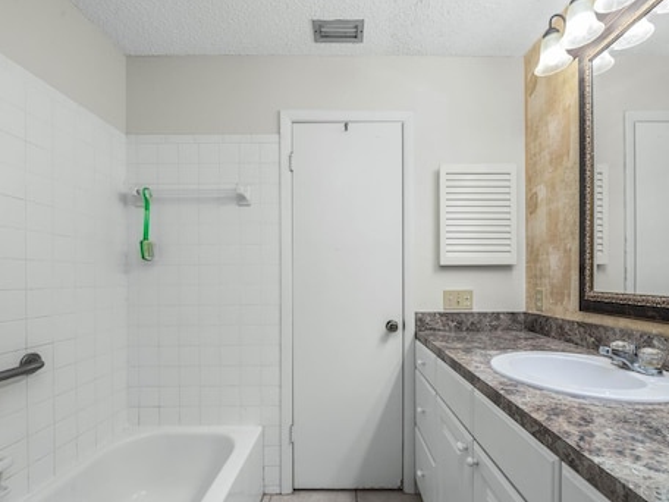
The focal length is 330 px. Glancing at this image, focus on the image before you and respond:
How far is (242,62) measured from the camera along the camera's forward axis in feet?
6.16

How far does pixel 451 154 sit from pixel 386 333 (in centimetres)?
102

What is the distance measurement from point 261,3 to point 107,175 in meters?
1.08

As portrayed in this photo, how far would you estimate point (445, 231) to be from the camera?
68.0 inches

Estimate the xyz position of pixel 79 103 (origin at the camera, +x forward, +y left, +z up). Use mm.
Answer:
(1598, 1115, 640)

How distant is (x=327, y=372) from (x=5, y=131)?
1.59 metres

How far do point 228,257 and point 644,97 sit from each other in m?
1.84

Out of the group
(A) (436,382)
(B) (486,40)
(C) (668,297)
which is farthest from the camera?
(B) (486,40)

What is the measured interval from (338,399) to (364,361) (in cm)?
25

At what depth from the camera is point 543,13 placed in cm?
152

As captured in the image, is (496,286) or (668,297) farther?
(496,286)

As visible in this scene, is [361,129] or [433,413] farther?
[361,129]

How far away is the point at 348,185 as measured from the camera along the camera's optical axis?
1.80 metres

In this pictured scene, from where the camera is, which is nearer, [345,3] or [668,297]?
[668,297]

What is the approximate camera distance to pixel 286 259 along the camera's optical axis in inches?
69.9

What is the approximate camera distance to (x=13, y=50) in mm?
1298

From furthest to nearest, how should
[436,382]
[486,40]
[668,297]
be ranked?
[486,40]
[436,382]
[668,297]

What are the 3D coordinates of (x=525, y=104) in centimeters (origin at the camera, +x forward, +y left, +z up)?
(180, -104, 77)

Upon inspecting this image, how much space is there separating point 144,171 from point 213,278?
2.21 feet

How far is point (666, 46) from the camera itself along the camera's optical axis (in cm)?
104

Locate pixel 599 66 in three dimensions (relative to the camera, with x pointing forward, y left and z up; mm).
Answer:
(1298, -1042, 711)

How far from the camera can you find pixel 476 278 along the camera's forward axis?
175 cm

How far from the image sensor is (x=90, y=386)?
1.53 metres
